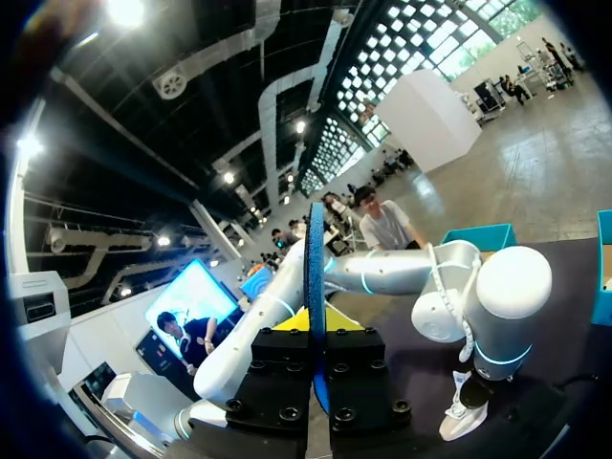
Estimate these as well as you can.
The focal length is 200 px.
- I'd like the distance from the camera to pixel (x=185, y=286).
- In camera coordinates, pixel (x=185, y=286) has a depth of 1.66 m.
- I'd like the distance from the camera to pixel (x=441, y=83).
- In camera coordinates, pixel (x=441, y=83) has a depth of 3.72 m.
- I'd like the distance from the camera to pixel (x=474, y=238).
- In camera coordinates, pixel (x=474, y=238) has a depth of 0.72 m.
- I'd like the distance from the camera to pixel (x=302, y=211).
- In camera coordinates, pixel (x=302, y=211) has a depth of 7.22 m.
- I'd like the distance from the camera to pixel (x=262, y=232).
- In camera coordinates, pixel (x=262, y=232) has a depth of 7.19 m.
